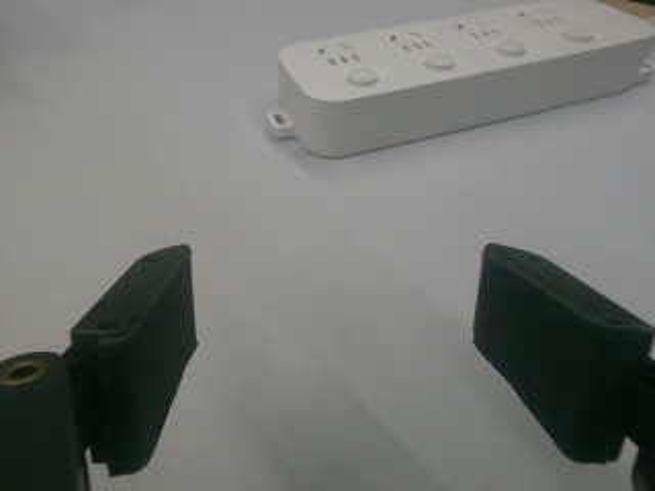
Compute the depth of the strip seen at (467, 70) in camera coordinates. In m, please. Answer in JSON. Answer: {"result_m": 0.22}
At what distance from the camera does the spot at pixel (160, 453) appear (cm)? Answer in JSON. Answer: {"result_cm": 12}
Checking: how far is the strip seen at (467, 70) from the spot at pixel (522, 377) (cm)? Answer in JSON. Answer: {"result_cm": 17}
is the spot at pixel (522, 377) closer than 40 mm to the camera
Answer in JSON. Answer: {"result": false}
